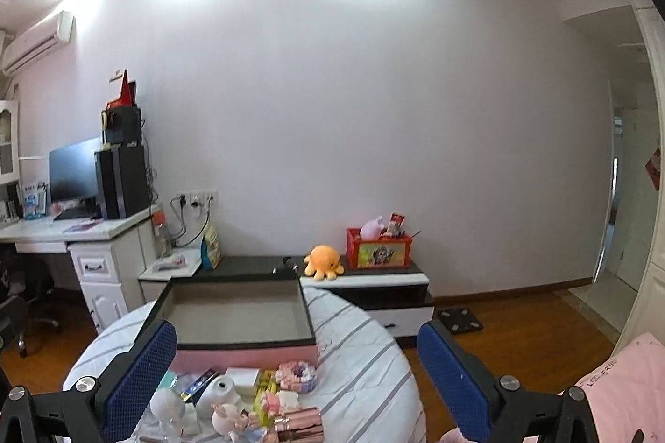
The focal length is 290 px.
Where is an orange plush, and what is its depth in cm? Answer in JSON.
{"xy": [322, 261], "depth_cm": 137.5}
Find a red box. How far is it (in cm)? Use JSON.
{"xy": [384, 253], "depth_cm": 144.7}
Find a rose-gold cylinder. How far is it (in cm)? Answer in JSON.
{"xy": [299, 428], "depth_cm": 27.1}
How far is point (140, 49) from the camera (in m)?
1.293
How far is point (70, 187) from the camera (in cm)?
138.7
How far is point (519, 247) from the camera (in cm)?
165.8
